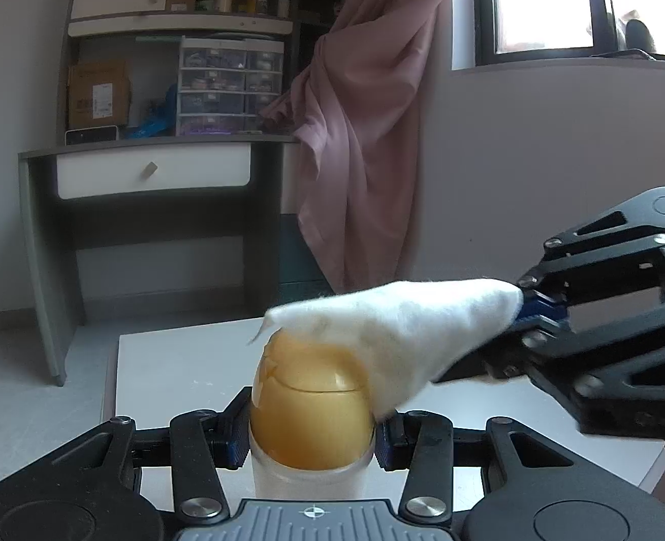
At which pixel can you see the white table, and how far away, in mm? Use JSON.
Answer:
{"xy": [178, 360], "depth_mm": 333}

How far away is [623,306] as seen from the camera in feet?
1.918

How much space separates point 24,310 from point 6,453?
33.41 inches

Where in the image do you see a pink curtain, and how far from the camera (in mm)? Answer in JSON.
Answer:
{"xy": [361, 146], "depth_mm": 1114}

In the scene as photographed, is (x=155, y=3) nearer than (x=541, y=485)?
No

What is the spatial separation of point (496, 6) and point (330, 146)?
0.705m

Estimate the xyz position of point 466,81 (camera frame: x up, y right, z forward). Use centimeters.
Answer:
(52.7, 36.9, 91.8)

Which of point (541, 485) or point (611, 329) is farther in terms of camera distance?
point (611, 329)

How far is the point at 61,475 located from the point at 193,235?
1.573m

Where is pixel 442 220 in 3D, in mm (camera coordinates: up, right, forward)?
(148, 318, 1077)

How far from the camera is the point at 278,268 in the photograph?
1.167m

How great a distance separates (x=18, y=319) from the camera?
4.196 feet

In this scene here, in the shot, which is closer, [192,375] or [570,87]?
[192,375]

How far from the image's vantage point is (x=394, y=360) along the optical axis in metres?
0.107

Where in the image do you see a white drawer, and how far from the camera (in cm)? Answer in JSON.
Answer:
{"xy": [153, 177], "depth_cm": 93.6}

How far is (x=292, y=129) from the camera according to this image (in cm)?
116.5

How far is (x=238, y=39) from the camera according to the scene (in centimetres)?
119.1

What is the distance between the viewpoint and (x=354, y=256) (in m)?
1.194

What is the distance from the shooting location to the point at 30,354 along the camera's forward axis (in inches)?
44.08

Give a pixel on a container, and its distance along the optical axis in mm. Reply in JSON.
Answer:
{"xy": [310, 411], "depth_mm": 92}

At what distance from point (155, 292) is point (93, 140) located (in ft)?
2.309
